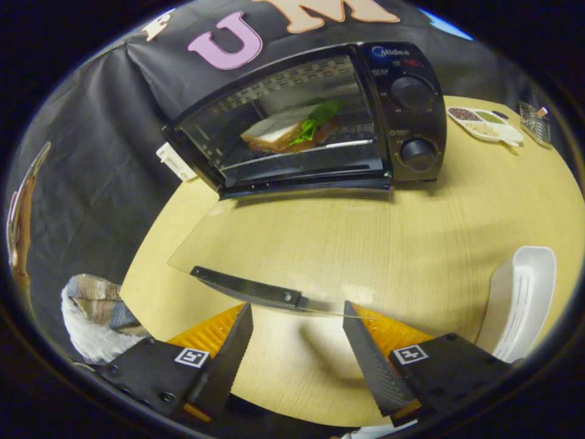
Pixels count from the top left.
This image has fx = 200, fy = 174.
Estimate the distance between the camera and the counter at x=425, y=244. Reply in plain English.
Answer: It's about 0.167 m away.
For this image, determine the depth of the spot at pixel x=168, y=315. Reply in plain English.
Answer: Maybe 0.240 m.
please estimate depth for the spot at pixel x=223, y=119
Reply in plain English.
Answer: It's about 0.293 m away.
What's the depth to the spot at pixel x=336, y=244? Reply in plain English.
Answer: Somewhere near 0.211 m.
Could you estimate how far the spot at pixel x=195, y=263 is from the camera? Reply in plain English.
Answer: Depth: 0.287 m.
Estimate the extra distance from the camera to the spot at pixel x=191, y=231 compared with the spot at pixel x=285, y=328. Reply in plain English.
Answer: It's 0.188 m farther away.
